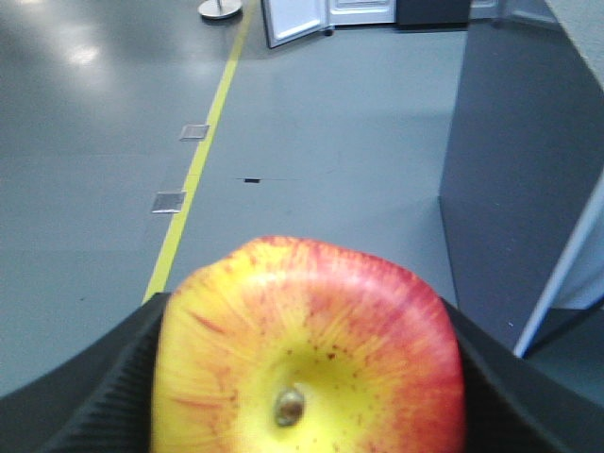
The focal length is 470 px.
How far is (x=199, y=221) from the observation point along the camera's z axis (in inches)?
67.86

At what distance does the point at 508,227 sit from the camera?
3.109ft

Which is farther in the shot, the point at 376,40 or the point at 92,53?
the point at 92,53

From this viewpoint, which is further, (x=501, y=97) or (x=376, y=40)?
(x=376, y=40)

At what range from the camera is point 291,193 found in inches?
69.95

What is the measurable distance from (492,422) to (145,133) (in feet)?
7.316

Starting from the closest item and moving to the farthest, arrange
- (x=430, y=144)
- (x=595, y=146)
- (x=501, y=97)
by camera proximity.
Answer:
(x=595, y=146) < (x=501, y=97) < (x=430, y=144)

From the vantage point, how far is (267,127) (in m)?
2.081

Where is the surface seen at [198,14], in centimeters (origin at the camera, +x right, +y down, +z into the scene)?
(-64.8, -126.5, 300.0)

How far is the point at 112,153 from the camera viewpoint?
2065 mm

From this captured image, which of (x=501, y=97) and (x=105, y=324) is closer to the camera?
(x=501, y=97)

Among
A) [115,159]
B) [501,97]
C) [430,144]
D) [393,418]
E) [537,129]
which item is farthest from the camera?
[115,159]

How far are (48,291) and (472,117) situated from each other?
143.1 centimetres

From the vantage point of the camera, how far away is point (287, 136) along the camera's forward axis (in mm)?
2023

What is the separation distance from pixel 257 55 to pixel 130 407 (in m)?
2.628

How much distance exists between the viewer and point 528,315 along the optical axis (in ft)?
2.827

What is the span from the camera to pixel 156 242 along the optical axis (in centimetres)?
167.6

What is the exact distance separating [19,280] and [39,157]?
71.2cm

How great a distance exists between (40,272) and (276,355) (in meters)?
1.795

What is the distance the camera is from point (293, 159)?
6.289 ft

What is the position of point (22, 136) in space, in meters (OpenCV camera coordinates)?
(-1.319, -0.359, 2.233)

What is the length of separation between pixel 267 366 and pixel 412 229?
1.559m

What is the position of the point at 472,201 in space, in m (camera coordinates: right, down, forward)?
(0.449, -0.027, 1.217)
